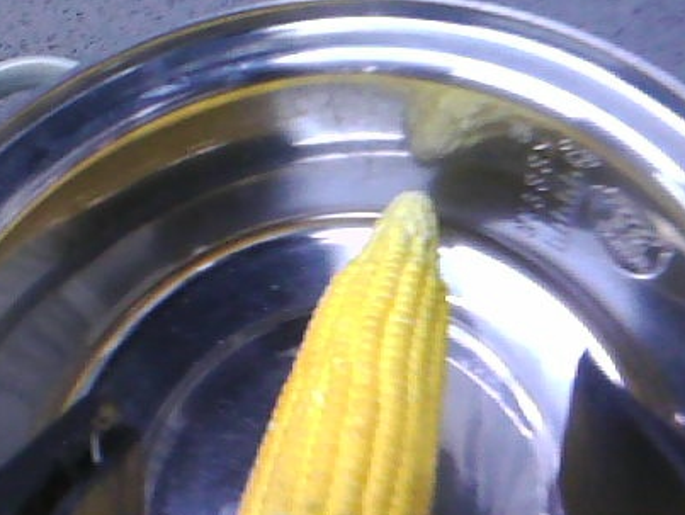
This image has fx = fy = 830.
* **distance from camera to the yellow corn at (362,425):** 21.2 centimetres.
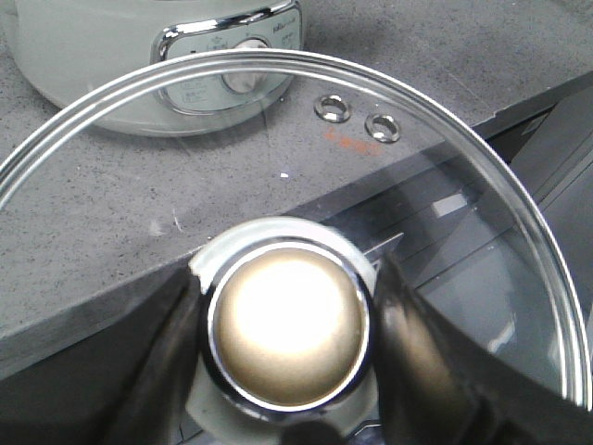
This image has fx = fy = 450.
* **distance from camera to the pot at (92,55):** 29.7 centimetres.
